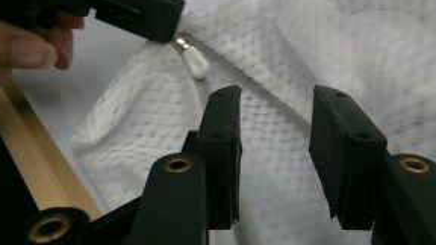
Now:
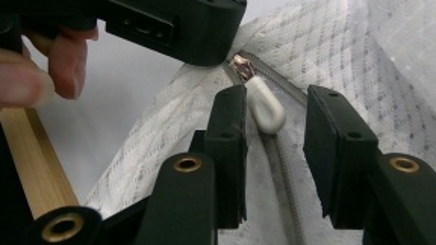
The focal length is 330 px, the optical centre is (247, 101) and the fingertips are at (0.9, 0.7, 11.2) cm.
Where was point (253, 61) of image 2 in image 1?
[190, 38]
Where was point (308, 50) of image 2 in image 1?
[226, 31]
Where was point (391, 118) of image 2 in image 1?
[287, 78]
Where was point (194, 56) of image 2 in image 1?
[153, 35]
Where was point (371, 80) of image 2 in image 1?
[274, 53]
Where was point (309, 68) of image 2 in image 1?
[227, 43]
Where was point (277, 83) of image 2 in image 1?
[206, 52]
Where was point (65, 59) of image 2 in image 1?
[60, 40]
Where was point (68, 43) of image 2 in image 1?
[61, 30]
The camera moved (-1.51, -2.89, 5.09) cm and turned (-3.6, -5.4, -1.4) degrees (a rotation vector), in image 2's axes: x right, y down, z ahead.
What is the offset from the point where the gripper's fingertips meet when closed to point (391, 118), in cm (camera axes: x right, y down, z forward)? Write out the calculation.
In image 1: (287, 78)
Lens distortion: small
Corrected for the turn = (287, 78) rotated by (3.6, 5.4, 1.4) degrees = (320, 58)
Disparity in x = 320 − 391 = -71 px
Pixels from centre = 320 − 247 = 73 px
Depth = (focal length × move right − pixels from centre × move ahead) / disparity = (330 × (-1.51) − 73 × 5.09) / (-71) = (-498.3 − 371.57) / (-71) = -869.87 / (-71) = 12.3 cm
Right of the camera = (x − centre x) × depth / focal length = (391 − 247) × 12.3 / 330 = 5.4 cm
Down from the camera = (y − centre y) × depth / focal length = (118 − 101) × 12.3 / 330 = 0.6 cm
Offset = (right, down, depth) − fingertips = (5.4, 0.6, 12.3) − (0.9, 0.7, 11.2) = (4.5, -0.1, 1.1) cm
If I closed now, would that point be between the fingertips? maybe
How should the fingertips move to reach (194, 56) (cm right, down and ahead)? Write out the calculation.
In image 1: (153, 35)
Lens distortion: small
Corrected for the turn = (153, 35) rotated by (3.6, 5.4, 1.4) degrees = (187, 13)
Disparity in y = 13 − 56 = -43 px
Pixels from centre = 13 − 101 = -88 px
Depth = (focal length × move down − pixels from centre × move ahead) / disparity = (330 × (-2.89) − (-88) × 5.09) / (-43) = (-953.7 − (-447.92)) / (-43) = -505.78 / (-43) = 11.8 cm
Right of the camera = (x − centre x) × depth / focal length = (194 − 247) × 11.8 / 330 = -1.9 cm
Down from the camera = (y − centre y) × depth / focal length = (56 − 101) × 11.8 / 330 = -1.6 cm
Offset = (right, down, depth) − fingertips = (-1.9, -1.6, 11.8) − (0.9, 0.7, 11.2) = (-2.8, -2.3, 0.6) cm
If I closed now, would that point be between the fingertips? no
